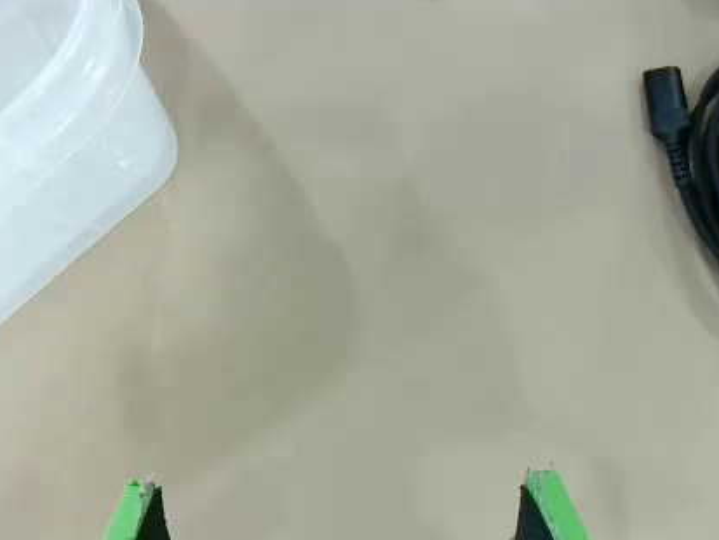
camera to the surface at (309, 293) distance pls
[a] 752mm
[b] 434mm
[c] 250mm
[c]
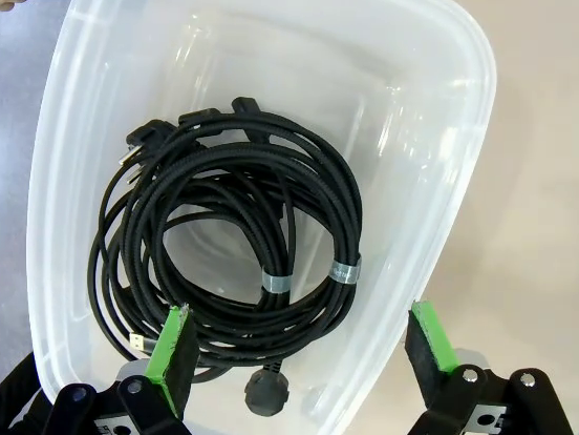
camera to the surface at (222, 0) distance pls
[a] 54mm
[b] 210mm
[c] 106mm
[b]
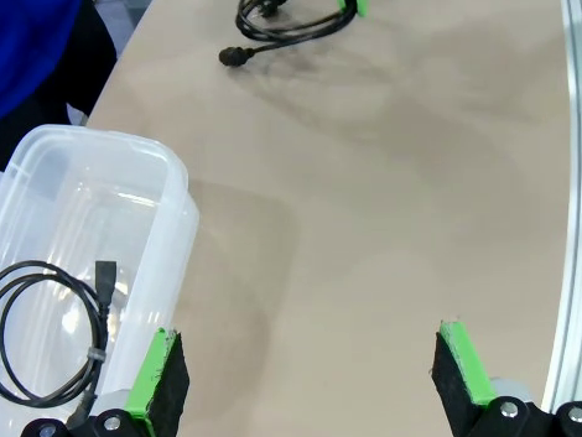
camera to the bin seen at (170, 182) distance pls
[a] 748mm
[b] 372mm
[b]
